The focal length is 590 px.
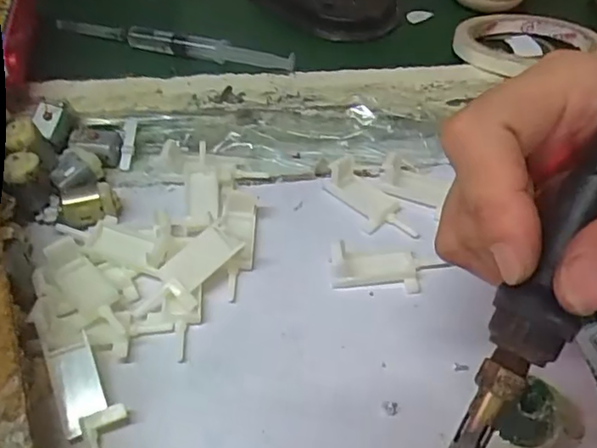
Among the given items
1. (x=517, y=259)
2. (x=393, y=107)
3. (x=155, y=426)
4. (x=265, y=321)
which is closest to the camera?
(x=517, y=259)

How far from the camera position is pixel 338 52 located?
436 mm

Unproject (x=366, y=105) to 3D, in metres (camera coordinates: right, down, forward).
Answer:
(0.041, -0.071, 0.353)

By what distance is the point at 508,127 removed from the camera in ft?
0.52

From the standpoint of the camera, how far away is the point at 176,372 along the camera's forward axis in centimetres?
25.6

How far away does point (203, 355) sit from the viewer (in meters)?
0.26

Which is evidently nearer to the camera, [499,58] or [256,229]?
[256,229]

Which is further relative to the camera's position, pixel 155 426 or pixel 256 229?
pixel 256 229

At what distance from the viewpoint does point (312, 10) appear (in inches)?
16.62

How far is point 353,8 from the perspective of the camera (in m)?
0.43

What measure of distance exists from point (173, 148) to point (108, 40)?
0.455 feet

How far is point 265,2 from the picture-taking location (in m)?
0.46

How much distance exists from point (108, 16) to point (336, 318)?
0.39 meters

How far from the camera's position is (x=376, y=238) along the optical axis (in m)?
0.31

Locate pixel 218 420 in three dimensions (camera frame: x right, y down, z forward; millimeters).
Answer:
(-33, 80, 241)

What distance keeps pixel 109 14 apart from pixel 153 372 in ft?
1.28

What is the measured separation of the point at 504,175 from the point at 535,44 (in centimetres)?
31.4

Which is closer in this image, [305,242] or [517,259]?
[517,259]

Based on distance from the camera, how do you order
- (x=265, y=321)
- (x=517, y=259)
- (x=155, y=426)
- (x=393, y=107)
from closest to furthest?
1. (x=517, y=259)
2. (x=155, y=426)
3. (x=265, y=321)
4. (x=393, y=107)

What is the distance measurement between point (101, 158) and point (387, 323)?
0.18 m

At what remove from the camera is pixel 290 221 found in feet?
1.03

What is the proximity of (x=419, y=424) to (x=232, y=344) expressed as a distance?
0.286 feet

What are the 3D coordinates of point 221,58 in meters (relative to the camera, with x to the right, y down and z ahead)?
(-0.051, -0.111, 0.395)
